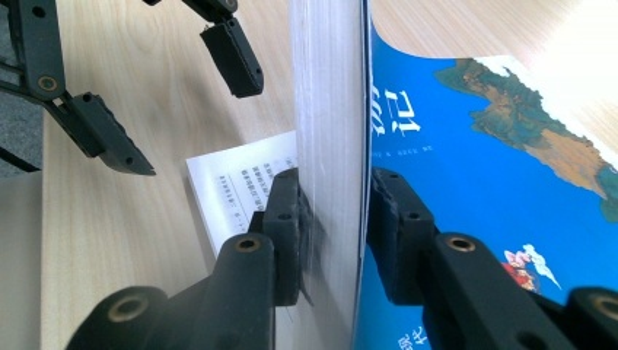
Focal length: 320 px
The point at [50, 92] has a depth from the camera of 11 cm.
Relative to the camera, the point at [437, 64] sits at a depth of 27 cm.
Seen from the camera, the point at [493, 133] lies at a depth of 24 cm.
